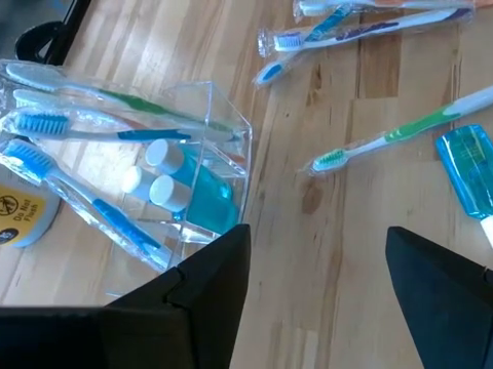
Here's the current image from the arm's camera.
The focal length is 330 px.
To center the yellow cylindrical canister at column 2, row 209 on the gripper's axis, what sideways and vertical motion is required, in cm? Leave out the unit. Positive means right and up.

(-32.8, -9.3)

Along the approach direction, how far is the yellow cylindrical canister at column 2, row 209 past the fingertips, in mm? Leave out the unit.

239

